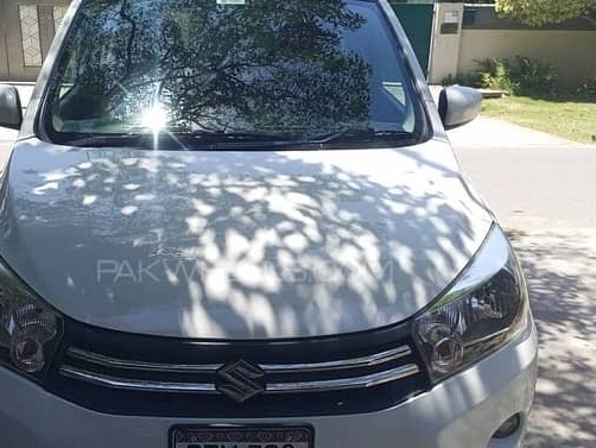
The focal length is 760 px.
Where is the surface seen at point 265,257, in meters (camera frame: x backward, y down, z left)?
(-2.29, 0.10, 0.10)

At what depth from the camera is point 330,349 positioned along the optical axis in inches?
81.7

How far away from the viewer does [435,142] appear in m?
3.20

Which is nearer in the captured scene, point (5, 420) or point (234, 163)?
point (5, 420)

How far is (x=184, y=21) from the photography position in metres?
3.52

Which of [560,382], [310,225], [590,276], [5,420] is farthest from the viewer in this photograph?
[590,276]

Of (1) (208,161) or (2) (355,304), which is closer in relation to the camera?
(2) (355,304)

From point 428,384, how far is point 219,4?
220 centimetres

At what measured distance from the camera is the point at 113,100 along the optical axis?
3228 millimetres

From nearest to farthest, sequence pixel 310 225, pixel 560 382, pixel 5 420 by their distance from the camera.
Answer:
pixel 5 420 → pixel 310 225 → pixel 560 382

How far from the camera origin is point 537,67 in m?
18.4

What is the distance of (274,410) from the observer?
2.04 meters

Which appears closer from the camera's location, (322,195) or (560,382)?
(322,195)

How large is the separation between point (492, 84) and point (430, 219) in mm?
16371

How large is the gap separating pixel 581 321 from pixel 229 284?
10.2ft

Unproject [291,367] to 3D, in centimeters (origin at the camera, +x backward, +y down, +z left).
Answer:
(-205, 39, 2)

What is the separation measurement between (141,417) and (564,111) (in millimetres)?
14677

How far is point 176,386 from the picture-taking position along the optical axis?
2.02m

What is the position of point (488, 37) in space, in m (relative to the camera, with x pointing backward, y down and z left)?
(-18.78, -4.42, -4.51)

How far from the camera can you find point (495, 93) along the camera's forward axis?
56.1 feet

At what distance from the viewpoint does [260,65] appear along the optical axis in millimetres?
3411

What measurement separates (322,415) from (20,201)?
4.23 ft

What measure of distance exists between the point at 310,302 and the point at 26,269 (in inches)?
33.6
